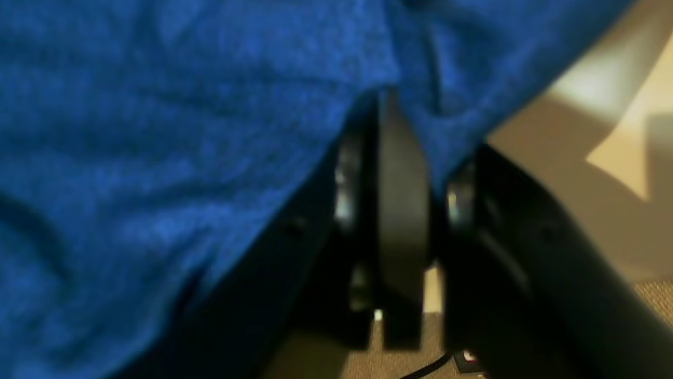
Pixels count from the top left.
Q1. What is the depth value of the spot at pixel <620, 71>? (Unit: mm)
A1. ~121 millimetres

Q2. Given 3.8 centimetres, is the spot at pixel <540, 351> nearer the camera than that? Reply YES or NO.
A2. NO

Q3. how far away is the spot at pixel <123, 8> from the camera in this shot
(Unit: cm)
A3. ~14.9 centimetres

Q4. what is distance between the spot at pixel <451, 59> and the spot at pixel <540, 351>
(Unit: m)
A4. ~0.060 metres

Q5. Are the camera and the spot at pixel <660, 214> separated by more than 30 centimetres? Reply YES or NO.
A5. NO

